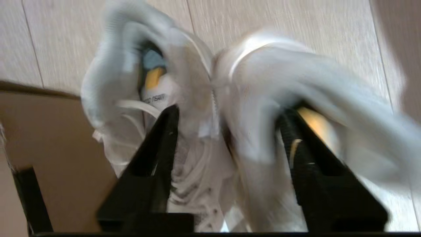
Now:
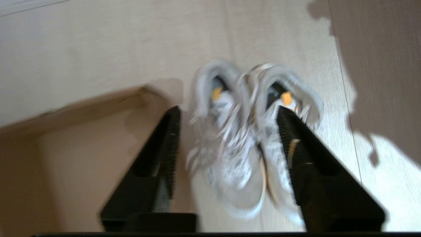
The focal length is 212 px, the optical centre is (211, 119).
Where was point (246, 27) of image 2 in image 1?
out of view
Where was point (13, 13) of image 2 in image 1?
out of view
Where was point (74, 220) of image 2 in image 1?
out of view
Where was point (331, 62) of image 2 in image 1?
[361, 27]
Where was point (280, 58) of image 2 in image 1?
[272, 24]
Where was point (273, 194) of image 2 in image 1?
out of view
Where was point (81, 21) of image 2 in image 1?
out of view
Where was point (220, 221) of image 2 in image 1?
out of view
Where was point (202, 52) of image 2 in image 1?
hidden
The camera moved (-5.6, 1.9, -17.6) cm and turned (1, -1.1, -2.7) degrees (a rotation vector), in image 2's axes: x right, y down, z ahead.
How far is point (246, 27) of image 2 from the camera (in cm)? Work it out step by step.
In image 1: out of view, so can't triangulate
Depth ~ 43.0 cm
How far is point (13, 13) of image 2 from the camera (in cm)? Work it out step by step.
In image 1: out of view, so can't triangulate
Depth ~ 47.4 cm
